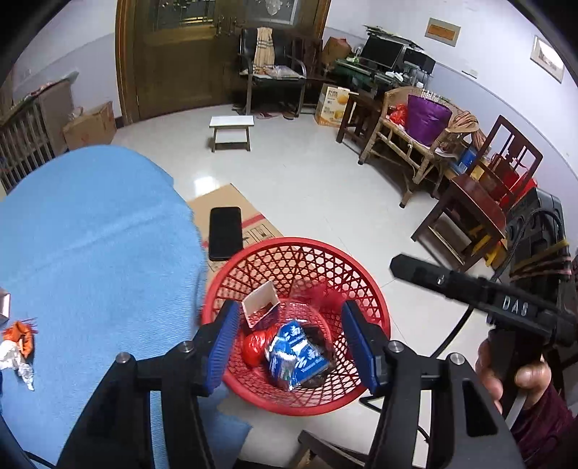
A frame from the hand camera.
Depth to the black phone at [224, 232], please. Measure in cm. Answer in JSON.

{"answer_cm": 45.8}

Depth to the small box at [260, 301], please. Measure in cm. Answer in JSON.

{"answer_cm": 31.5}

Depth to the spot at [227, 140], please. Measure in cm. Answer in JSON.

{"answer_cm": 134.8}

